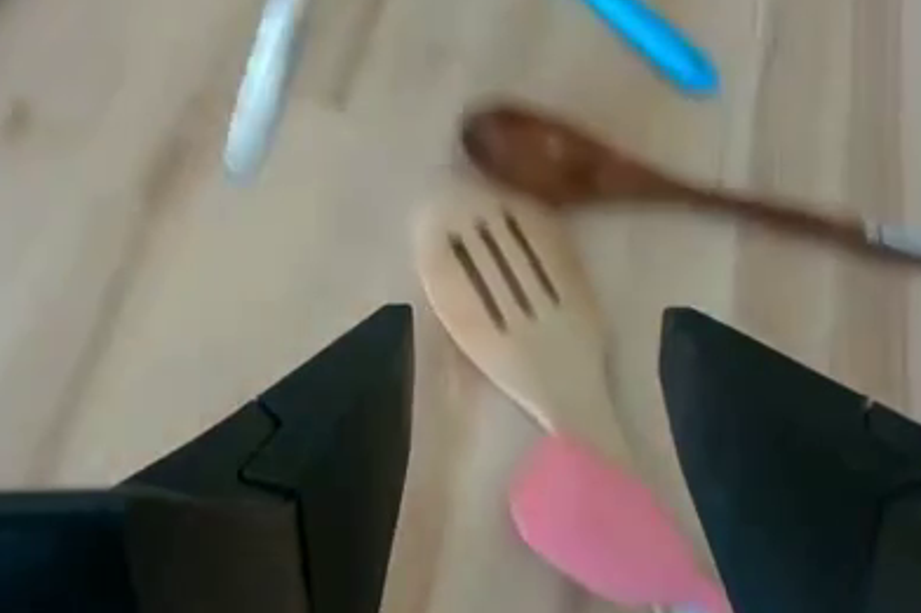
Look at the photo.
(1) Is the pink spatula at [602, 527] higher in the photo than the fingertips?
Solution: no
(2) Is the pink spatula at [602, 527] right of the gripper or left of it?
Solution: right
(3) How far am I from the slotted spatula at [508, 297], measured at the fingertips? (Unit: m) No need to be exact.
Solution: 0.19 m
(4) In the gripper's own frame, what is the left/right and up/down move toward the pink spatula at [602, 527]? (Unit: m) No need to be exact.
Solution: right by 0.03 m, then down by 0.14 m
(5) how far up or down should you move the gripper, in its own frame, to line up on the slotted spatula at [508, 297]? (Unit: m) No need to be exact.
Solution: down by 0.08 m
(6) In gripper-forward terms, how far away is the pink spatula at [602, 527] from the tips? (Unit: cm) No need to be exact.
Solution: 11 cm
